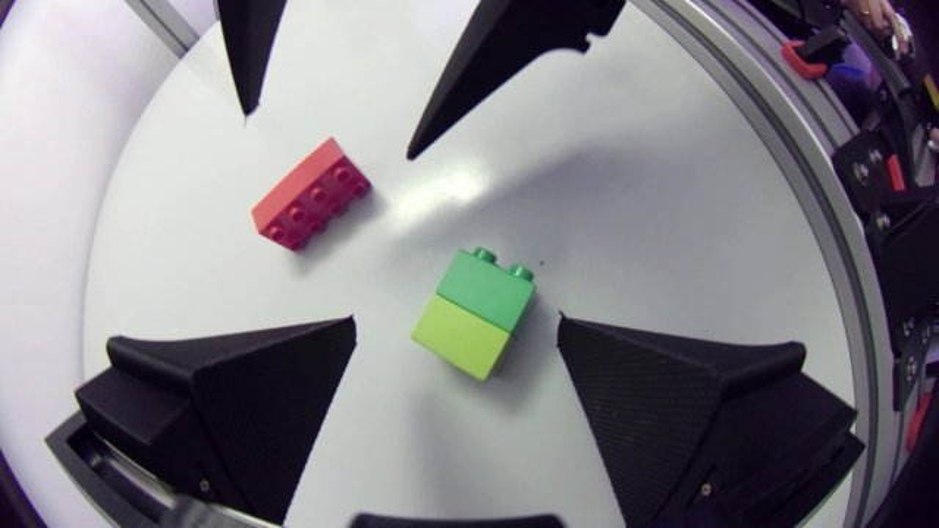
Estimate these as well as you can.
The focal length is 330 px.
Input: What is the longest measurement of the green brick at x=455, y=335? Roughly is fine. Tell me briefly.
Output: 31 mm.
